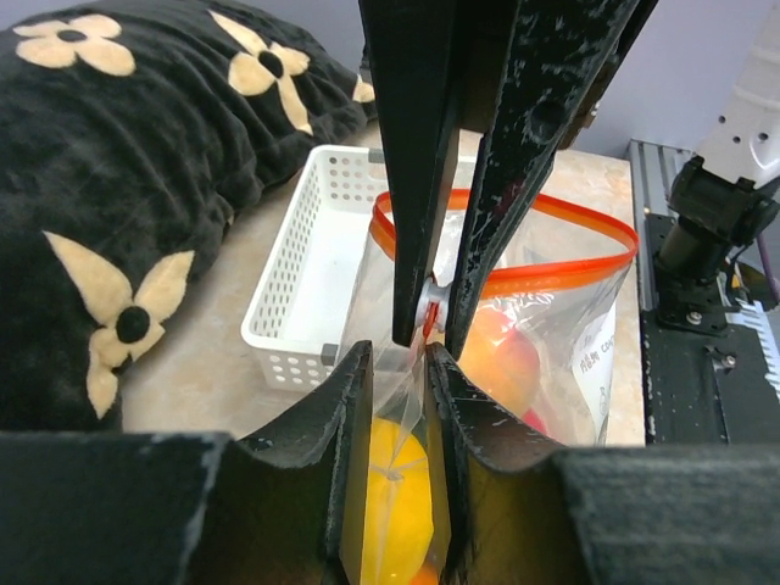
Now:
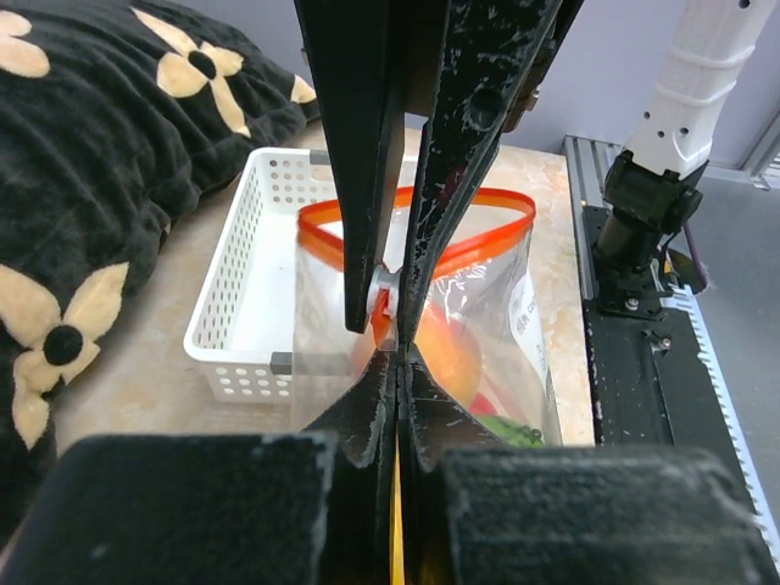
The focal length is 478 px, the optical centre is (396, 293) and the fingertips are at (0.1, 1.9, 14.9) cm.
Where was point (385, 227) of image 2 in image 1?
[437, 239]
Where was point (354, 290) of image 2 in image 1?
[403, 302]
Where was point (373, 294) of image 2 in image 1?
[422, 307]
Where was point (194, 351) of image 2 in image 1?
[250, 338]
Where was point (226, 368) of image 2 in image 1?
[279, 356]
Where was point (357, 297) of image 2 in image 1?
[406, 309]
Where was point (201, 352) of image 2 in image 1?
[257, 340]
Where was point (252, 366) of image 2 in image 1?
[304, 356]
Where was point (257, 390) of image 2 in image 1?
[307, 380]
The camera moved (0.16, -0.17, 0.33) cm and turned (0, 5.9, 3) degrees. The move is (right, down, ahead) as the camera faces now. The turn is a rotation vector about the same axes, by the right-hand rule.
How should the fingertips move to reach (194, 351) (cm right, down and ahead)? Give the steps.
In image 1: (250, 338)
Lens distortion: small
With the camera's turn undone = (250, 338) rotated by (0, -5.9, -3) degrees = (197, 349)
Disparity in x = 197 - 194 = 3 px, too small to triangulate
Depth by eye ≈ 33.8 cm
Right of the camera ≈ -14.4 cm
Down from the camera ≈ 4.2 cm
Offset = (right, down, depth) - fingertips = (-14.4, 4.2, 33.8) - (0.1, 1.9, 14.9) = (-14.5, 2.3, 18.9) cm
Between the fingers? no
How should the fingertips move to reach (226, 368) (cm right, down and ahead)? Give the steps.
In image 1: (279, 356)
Lens distortion: small
With the camera's turn undone = (279, 356) rotated by (0, -5.9, -3) degrees = (229, 365)
Disparity in x = 229 - 226 = 3 px, too small to triangulate
Depth by eye ≈ 35.5 cm
Right of the camera = (x - centre x) × depth / focal length = (226 - 396) × 35.5 / 478 = -12.6 cm
Down from the camera = (y - centre y) × depth / focal length = (368 - 293) × 35.5 / 478 = 5.6 cm
Offset = (right, down, depth) - fingertips = (-12.6, 5.6, 35.5) - (0.1, 1.9, 14.9) = (-12.7, 3.7, 20.6) cm
Between the fingers? no
